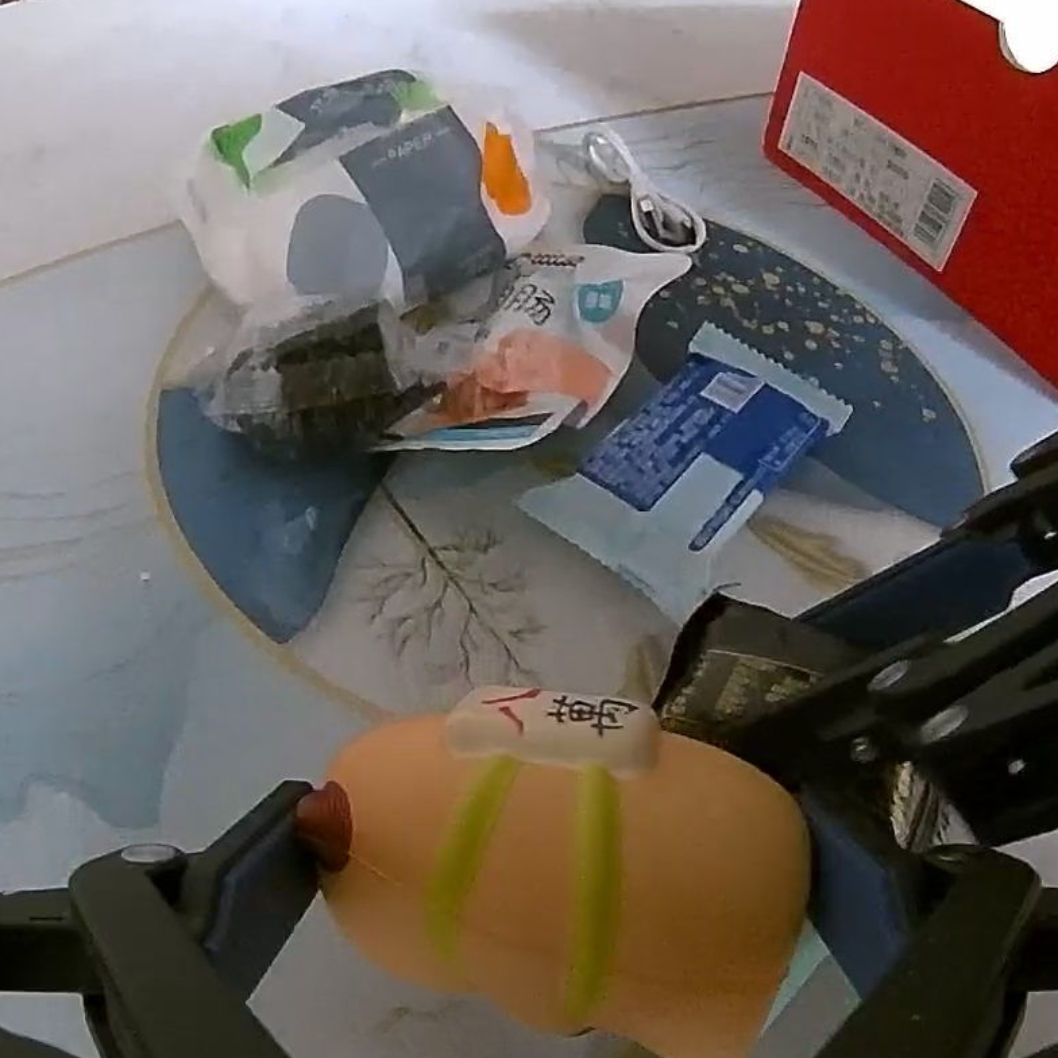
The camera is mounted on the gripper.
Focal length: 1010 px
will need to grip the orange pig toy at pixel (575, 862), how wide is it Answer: Approx. 0.044 meters.
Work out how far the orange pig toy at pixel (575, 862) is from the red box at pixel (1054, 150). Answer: Approx. 0.307 meters.
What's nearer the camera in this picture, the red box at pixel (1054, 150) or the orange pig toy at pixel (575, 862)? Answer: The orange pig toy.
